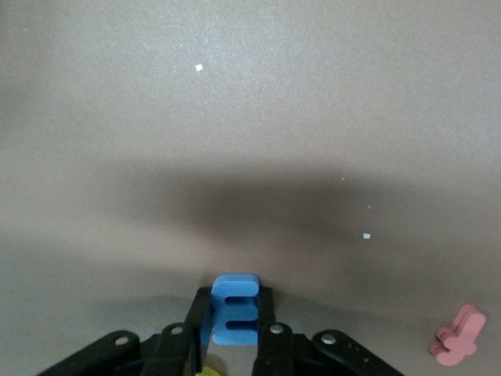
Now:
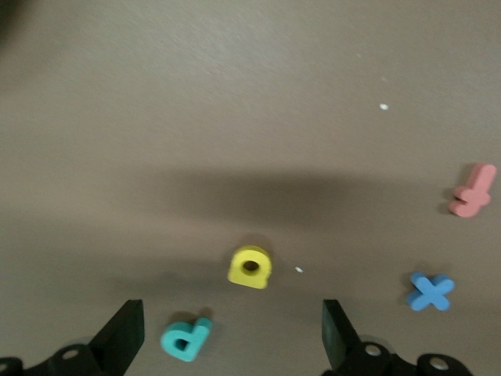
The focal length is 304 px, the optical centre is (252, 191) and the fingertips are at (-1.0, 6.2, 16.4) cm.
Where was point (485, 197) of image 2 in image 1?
[471, 346]
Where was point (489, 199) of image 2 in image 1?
[475, 349]
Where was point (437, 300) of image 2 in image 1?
out of view
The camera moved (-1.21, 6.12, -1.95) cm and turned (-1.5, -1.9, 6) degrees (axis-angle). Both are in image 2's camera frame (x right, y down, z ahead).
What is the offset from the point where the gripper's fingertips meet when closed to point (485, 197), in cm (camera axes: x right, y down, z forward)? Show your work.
In image 1: (471, 346)
Lens distortion: small
Without the rotation = (471, 346) rotated by (1.5, 1.9, -6) degrees = (499, 315)
Parallax in y = 315 - 197 = 118 px
Pixels from centre = 315 - 191 = 124 px
Depth = (focal length * move down - pixels from centre * move ahead) / parallax = (304 * 6.12 - 124 * (-1.95)) / 118 = (1860.48 - (-241.8)) / 118 = 2102.28 / 118 = 17.8 cm
Right of the camera ≈ 13.8 cm
Down from the camera ≈ 0.3 cm
Offset = (right, down, depth) - fingertips = (13.8, 0.3, 17.8) - (-1.0, 6.2, 16.4) = (14.8, -5.9, 1.4) cm
If I closed now, would that point be between the fingertips? no
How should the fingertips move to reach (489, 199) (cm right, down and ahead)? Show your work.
In image 1: (475, 349)
Lens distortion: small
Without the rotation = (475, 349) rotated by (1.5, 1.9, -6) degrees = (503, 318)
Parallax in y = 318 - 199 = 119 px
Pixels from centre = 318 - 191 = 127 px
Depth = (focal length * move down - pixels from centre * move ahead) / parallax = (304 * 6.12 - 127 * (-1.95)) / 119 = (1860.48 - (-247.65)) / 119 = 2108.13 / 119 = 17.7 cm
Right of the camera = (x - centre x) * depth / focal length = (489 - 252) * 17.7 / 304 = 13.8 cm
Down from the camera = (y - centre y) * depth / focal length = (199 - 191) * 17.7 / 304 = 0.5 cm
Offset = (right, down, depth) - fingertips = (13.8, 0.5, 17.7) - (-1.0, 6.2, 16.4) = (14.8, -5.7, 1.3) cm
If I closed now, would that point be between the fingertips? no
